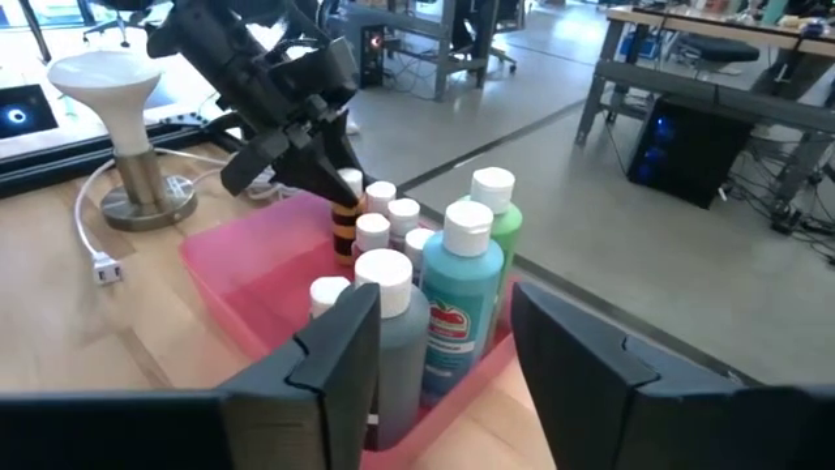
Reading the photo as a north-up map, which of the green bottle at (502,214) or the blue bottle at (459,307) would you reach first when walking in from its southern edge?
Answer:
The blue bottle.
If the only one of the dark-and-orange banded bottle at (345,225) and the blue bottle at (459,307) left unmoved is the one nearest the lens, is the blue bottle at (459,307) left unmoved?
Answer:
Yes.
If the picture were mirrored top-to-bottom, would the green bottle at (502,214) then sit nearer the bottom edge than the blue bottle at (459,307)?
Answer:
Yes.
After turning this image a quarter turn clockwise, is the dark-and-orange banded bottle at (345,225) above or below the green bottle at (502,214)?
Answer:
Above.
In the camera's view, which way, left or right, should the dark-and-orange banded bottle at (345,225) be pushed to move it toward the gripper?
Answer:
Right.
